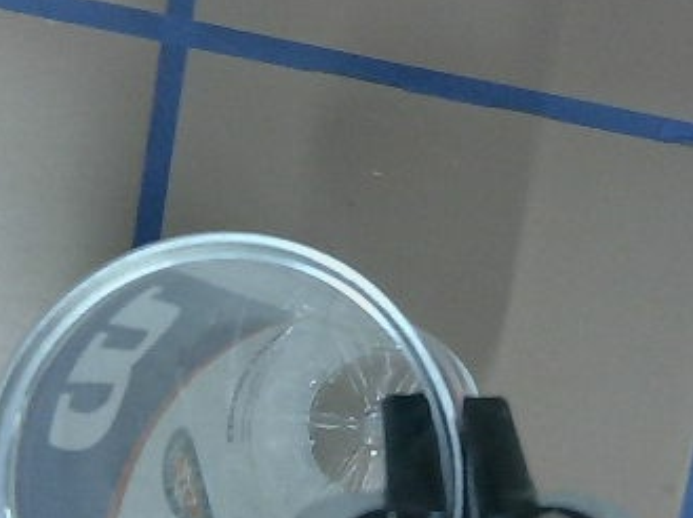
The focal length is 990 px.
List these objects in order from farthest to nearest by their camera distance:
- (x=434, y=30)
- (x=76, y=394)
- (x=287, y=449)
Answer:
(x=434, y=30)
(x=287, y=449)
(x=76, y=394)

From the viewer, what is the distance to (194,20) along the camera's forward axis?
1.249ft

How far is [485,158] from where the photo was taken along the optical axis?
0.38m

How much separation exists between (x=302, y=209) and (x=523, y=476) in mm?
256

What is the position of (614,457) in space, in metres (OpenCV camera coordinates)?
(0.106, 0.079, 0.391)

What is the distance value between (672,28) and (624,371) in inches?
5.37

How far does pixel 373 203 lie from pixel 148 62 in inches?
4.06

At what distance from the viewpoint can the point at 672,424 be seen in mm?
390

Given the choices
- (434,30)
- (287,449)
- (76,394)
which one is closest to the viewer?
(76,394)

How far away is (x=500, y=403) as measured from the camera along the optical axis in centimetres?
15.9

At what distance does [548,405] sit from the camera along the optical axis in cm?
39.0

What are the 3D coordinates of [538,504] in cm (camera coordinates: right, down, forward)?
(2.5, 3.2, 13.0)

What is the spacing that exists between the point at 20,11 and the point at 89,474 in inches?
9.19

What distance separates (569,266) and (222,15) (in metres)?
0.17

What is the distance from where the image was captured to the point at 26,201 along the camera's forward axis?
0.39m

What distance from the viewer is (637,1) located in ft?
1.24

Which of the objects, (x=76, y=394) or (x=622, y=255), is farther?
(x=622, y=255)

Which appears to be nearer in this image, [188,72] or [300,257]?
[300,257]

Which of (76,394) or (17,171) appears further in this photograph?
(17,171)

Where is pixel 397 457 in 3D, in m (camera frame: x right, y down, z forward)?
(0.008, 0.030, 0.149)

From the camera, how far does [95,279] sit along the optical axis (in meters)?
0.19

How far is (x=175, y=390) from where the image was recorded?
22.1 cm

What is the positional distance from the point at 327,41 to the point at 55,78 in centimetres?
10.6
